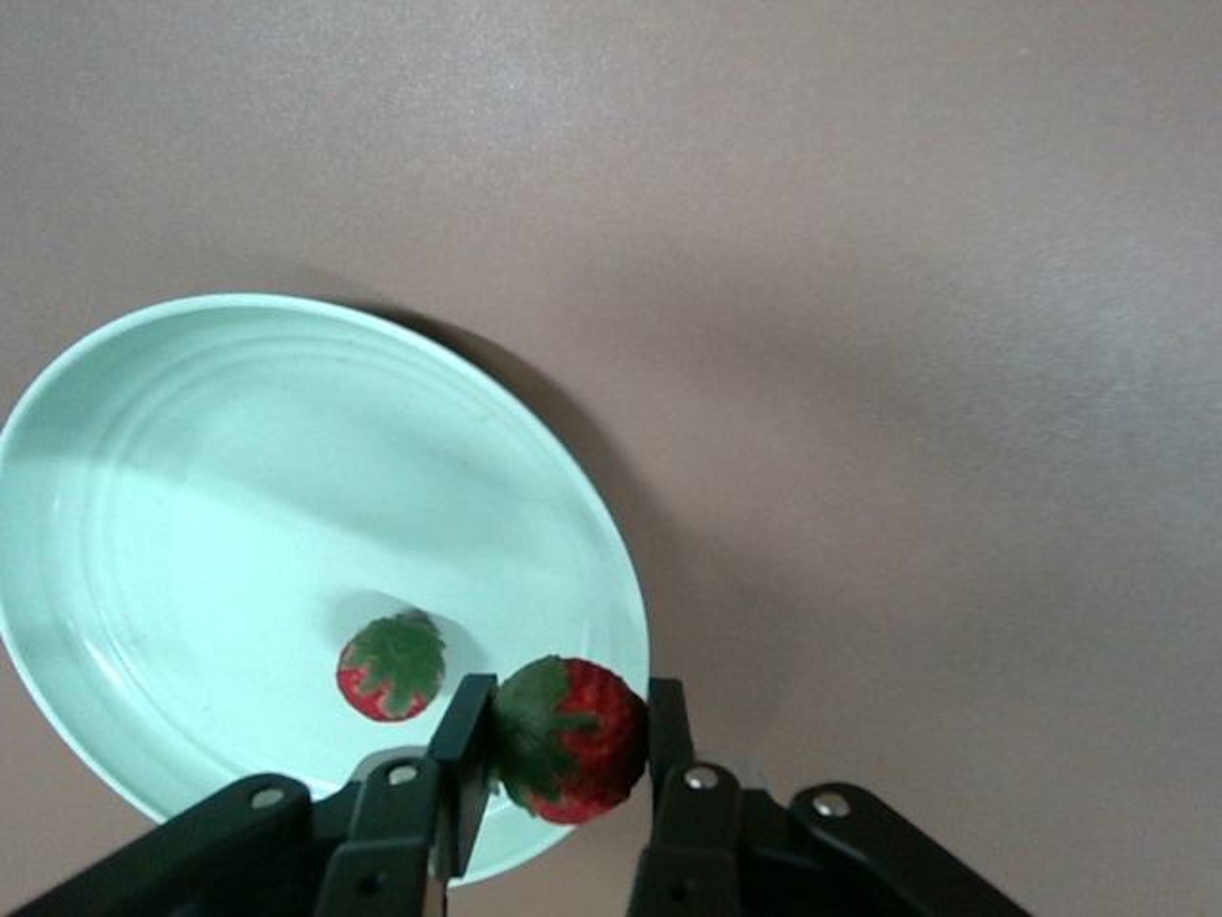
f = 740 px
distance from the red strawberry located at 392,667 to the plate located at 243,476 is roughly 7.4 centimeters
Width-wise, the red strawberry located at 392,667 comes in at 3.0 centimeters.
Measured from the camera, the plate located at 243,476 is 22.4 centimeters away.
From the lens, the red strawberry located at 392,667 is about 21.1 centimeters away.
